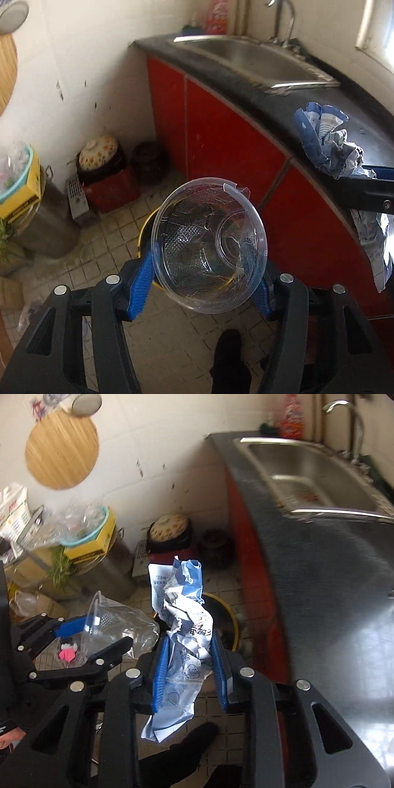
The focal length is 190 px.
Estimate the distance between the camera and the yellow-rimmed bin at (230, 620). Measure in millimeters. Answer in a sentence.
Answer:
In this image, the depth of the yellow-rimmed bin at (230, 620) is roughly 511 millimeters.
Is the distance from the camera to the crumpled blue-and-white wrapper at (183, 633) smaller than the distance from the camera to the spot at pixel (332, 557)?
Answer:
yes
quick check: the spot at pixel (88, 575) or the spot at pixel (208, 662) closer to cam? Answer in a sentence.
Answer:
In the comparison between the spot at pixel (88, 575) and the spot at pixel (208, 662), the closer to the camera is the spot at pixel (208, 662).
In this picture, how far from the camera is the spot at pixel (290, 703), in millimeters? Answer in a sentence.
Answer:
Looking through the camera, the spot at pixel (290, 703) is about 61 millimeters away.
